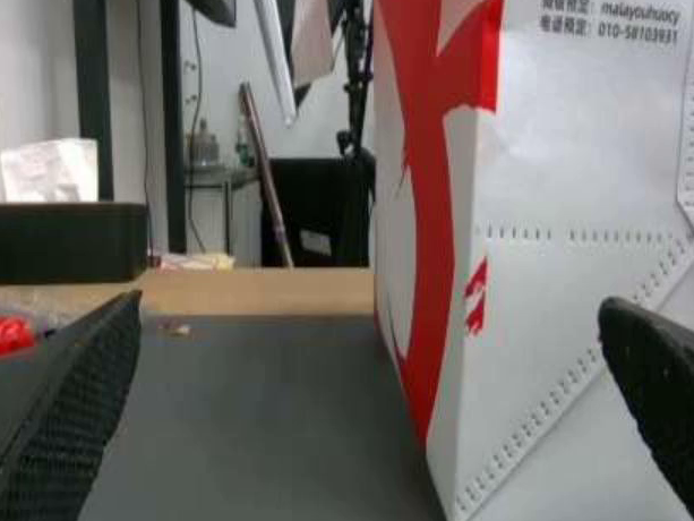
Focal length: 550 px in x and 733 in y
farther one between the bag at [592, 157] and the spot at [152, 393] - the spot at [152, 393]
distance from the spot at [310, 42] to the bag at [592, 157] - 6.4 in
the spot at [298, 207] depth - 108.8 in
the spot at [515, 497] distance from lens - 8.3 in
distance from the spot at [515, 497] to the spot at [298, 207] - 101.8 in
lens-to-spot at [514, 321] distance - 8.1 in
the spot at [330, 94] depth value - 104.9 in
